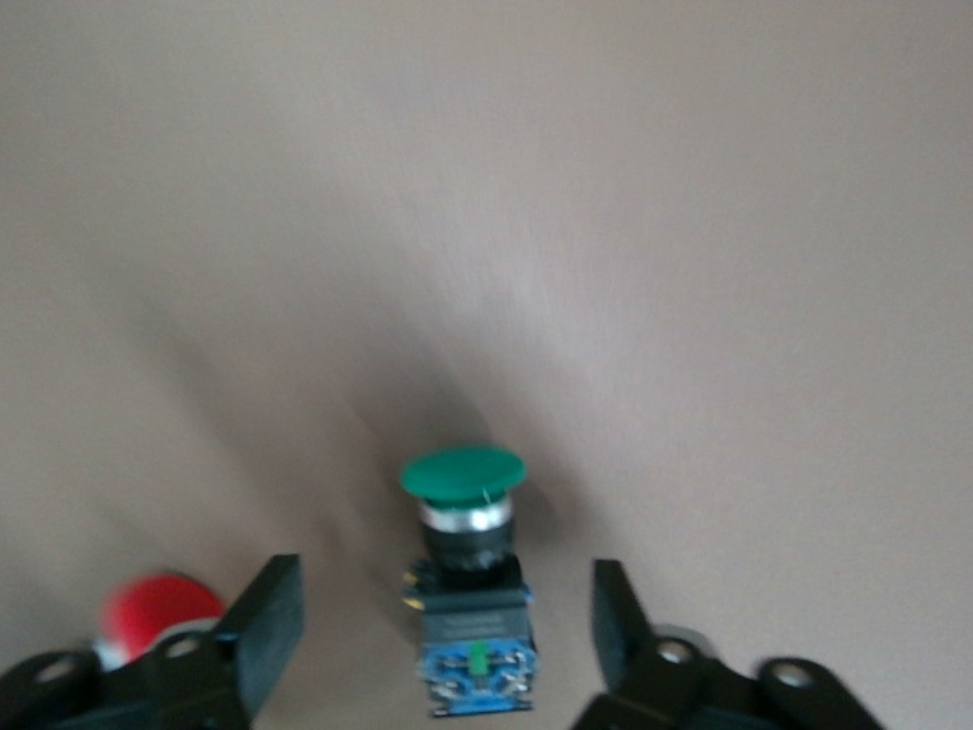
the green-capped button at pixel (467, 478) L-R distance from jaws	right: 4mm
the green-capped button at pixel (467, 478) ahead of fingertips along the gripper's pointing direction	24mm
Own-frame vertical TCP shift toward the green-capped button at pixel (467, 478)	up
